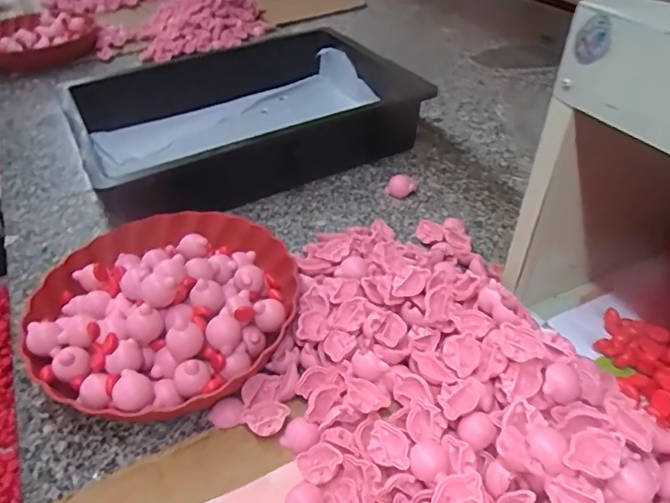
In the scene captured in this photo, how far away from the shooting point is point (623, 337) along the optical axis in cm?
44.3

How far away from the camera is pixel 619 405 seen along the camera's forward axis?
35.7 centimetres

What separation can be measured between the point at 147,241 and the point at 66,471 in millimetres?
237

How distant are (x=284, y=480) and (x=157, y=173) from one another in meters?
0.348

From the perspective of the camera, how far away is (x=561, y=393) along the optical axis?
36.5 cm

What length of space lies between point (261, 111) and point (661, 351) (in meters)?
0.623

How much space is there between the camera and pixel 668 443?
35.4cm

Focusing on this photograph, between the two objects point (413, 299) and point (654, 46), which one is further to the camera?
point (413, 299)

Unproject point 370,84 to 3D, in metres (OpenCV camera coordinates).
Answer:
(0.052, -0.245, 0.762)

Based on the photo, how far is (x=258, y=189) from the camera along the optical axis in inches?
25.55

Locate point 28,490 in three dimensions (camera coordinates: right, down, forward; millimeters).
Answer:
(-229, 179, 382)

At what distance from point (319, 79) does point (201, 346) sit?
0.587 m

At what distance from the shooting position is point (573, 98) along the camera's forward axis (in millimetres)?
343

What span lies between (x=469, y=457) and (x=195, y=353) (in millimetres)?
220

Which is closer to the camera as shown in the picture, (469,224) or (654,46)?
(654,46)

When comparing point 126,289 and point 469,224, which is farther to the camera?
point 469,224

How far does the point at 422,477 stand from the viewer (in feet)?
1.185

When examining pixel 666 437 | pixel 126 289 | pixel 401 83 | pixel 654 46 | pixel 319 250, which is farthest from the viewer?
pixel 401 83

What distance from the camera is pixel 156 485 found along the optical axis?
38.0cm

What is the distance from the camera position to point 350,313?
45.9 cm

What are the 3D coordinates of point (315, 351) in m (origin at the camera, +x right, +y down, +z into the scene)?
(-0.017, 0.086, 0.448)

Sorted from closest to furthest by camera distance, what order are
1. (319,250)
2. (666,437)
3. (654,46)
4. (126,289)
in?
(654,46) → (666,437) → (126,289) → (319,250)

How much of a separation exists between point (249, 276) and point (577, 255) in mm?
298
